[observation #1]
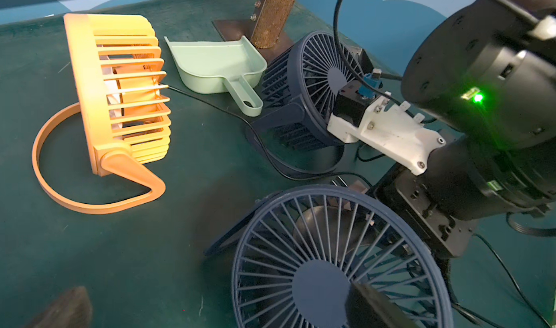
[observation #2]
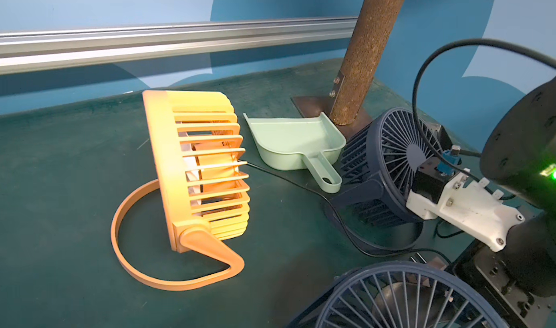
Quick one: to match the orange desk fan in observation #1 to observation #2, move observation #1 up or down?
Down

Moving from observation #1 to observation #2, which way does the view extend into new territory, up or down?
Up

